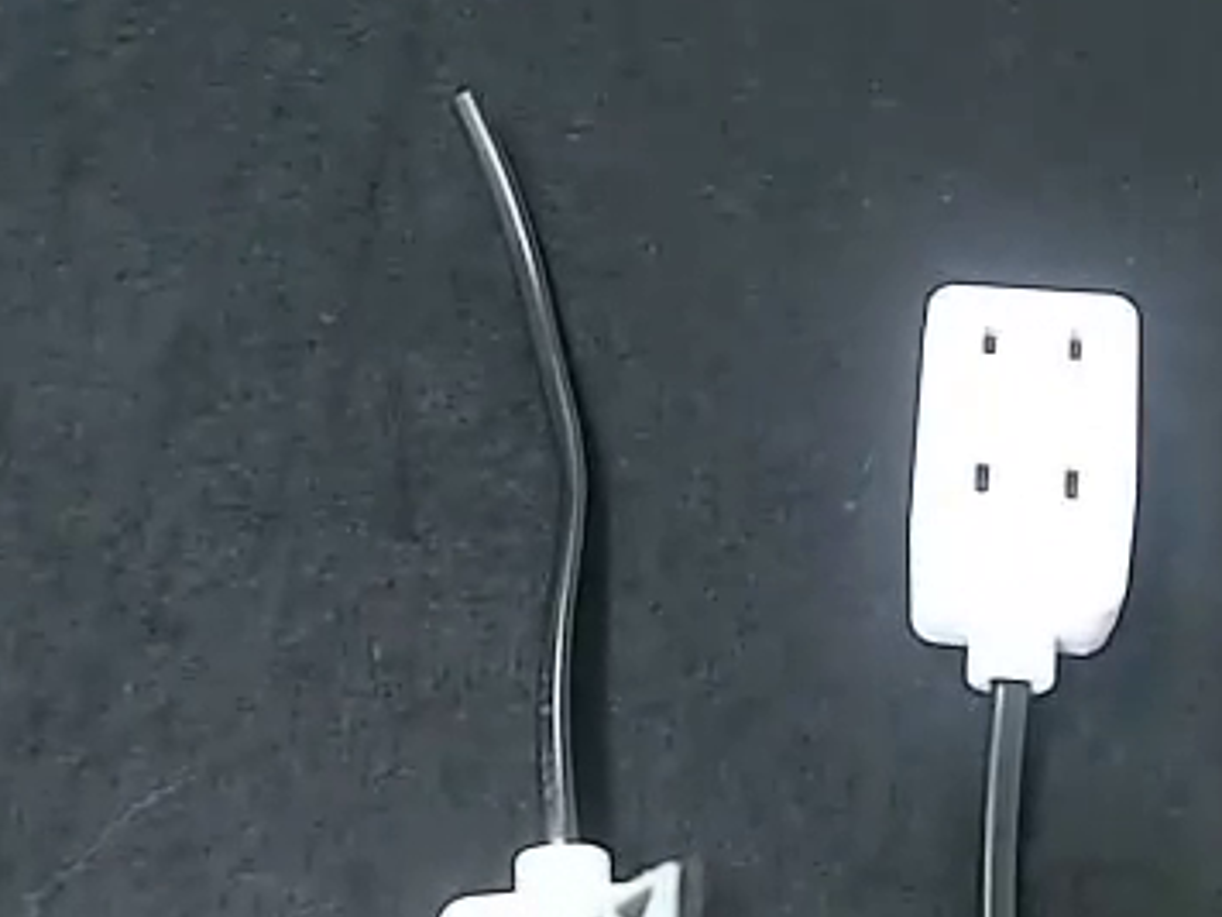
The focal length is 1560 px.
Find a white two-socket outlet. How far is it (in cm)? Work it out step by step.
Location: (1031, 372)
Edge pixels: (1012, 676), (1036, 289)
Apparent span = sqrt((1036 - 1012)^2 + (676 - 289)^2) = 388 px
Real span ≈ 5.3 cm
Depth = focal length * real span / apparent span = 1560 * 5.3 / 388 = 21.3 cm
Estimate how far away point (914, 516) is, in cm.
20.6
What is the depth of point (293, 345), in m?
0.234
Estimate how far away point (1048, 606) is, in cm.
20.3
